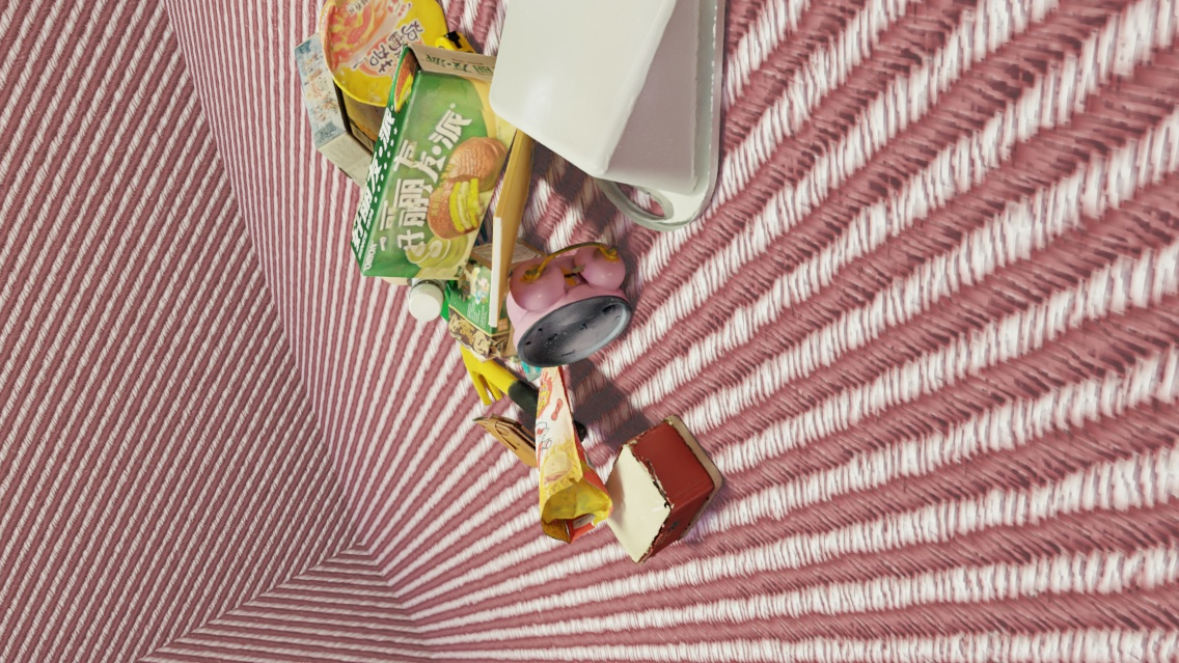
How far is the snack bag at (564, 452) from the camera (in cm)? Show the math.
Edges: (541, 372), (598, 525)
True span ~ 17.6 cm
Span in the image = sqrt((598 - 541)**2 + (525 - 372)**2) = 163 px
Focal length ~ 950 px
Depth = focal length * true span / span in the image = 950 * 17.6 / 163 = 102.6 cm
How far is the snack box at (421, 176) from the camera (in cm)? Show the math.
Edges: (468, 52), (403, 278)
True span ~ 23.4 cm
Span in the image = sqrt((468 - 403)**2 + (278 - 52)**2) = 235 px
Depth = focal length * true span / span in the image = 950 * 23.4 / 235 = 94.6 cm
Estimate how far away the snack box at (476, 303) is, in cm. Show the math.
Edges: (520, 239), (483, 359)
True span ~ 13.9 cm
Span in the image = sqrt((520 - 483)**2 + (359 - 239)**2) = 126 px
Depth = focal length * true span / span in the image = 950 * 13.9 / 126 = 104.8 cm
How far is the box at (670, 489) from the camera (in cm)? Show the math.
Edges: (607, 523), (707, 454)
True span ~ 12.3 cm
Span in the image = sqrt((707 - 607)**2 + (523 - 454)**2) = 121 px
Depth = focal length * true span / span in the image = 950 * 12.3 / 121 = 96.6 cm
